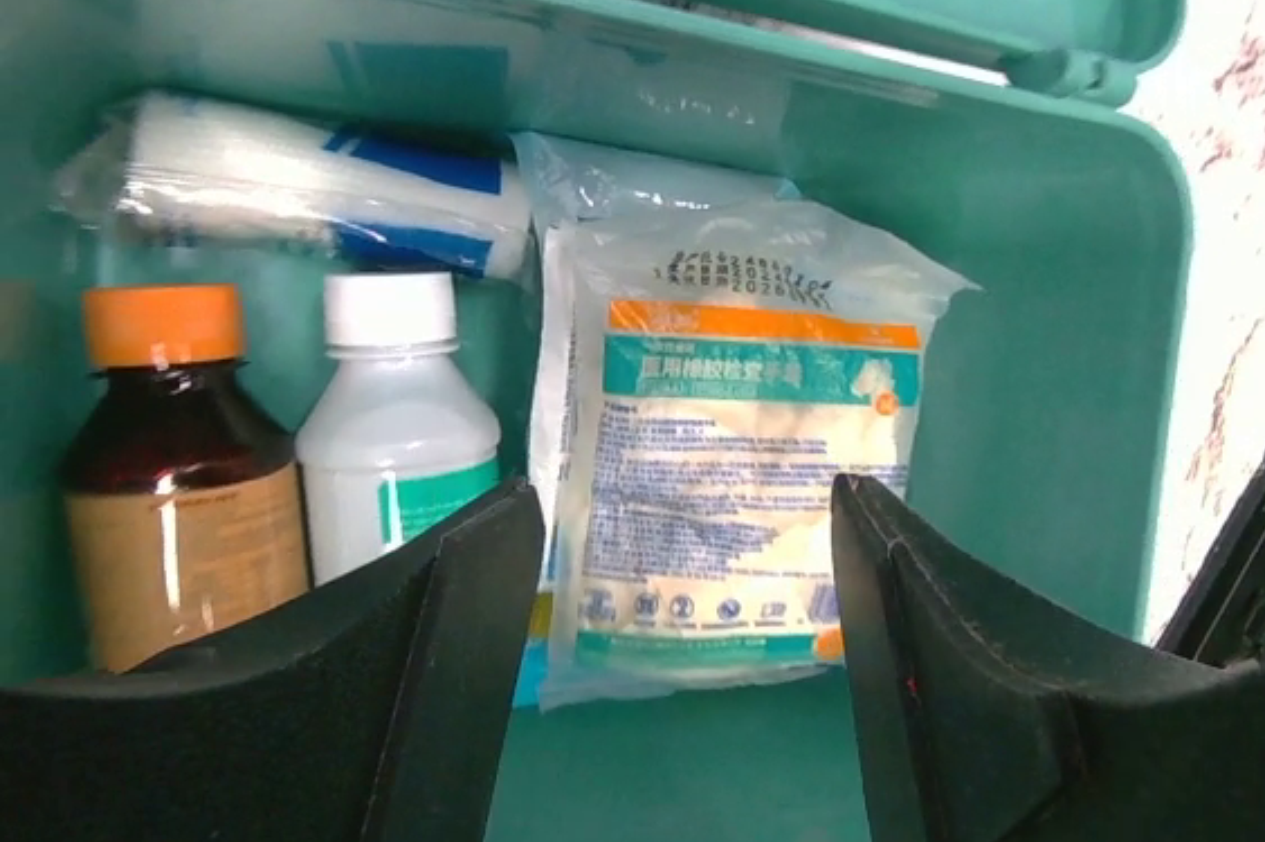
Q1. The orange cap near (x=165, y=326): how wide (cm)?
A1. Approximately 1.6 cm.

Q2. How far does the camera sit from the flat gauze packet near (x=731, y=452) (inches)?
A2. Somewhere near 8.0 in.

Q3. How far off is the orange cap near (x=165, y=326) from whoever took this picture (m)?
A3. It's about 0.178 m away.

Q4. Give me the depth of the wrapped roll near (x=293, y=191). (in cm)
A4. The wrapped roll near (x=293, y=191) sits about 18.8 cm away.

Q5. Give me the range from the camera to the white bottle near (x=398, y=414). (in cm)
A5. I'd say 19.5 cm.

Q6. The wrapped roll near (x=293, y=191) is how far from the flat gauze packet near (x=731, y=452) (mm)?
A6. The distance is about 111 mm.

